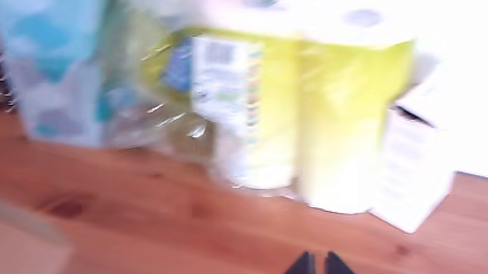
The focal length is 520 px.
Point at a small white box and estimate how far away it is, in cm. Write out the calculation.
Location: (416, 174)
Opposite edges: (405, 231), (432, 79)
Size in the image = √((432 − 405)² + (231 − 79)²) = 154 px
Real size ≈ 17.2 cm
Distance = focal length × real size / size in the image = 520 × 17.2 / 154 = 58.1 cm
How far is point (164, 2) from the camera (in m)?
0.622
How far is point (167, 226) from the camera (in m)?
0.580
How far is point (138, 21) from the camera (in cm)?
62.2
